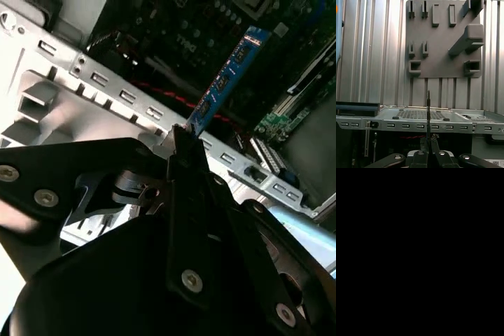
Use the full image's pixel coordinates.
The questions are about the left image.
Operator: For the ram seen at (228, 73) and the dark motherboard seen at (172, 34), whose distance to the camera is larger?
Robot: The dark motherboard.
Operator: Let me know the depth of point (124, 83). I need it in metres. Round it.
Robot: 0.19 m.
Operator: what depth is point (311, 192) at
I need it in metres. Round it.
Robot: 0.30 m.
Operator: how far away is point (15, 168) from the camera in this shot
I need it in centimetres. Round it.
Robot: 8 cm.
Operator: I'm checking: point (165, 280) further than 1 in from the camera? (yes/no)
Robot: Yes.
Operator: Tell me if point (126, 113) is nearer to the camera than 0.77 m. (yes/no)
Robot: Yes.
